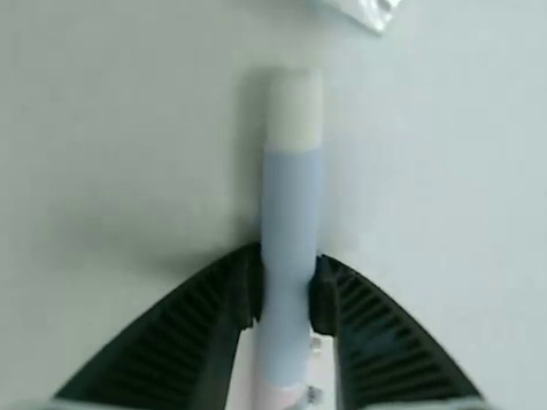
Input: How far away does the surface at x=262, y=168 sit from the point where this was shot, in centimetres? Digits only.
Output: 12.5
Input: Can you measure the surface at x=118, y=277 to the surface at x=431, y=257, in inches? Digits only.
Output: 3.3
